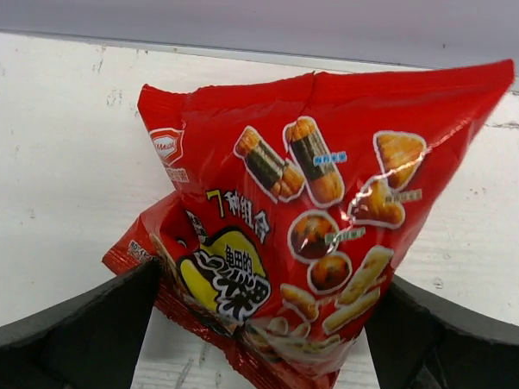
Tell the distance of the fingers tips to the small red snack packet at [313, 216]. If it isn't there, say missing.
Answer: The small red snack packet at [313, 216] is 7.7 cm away.
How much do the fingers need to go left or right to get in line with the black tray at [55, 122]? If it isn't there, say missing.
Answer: missing
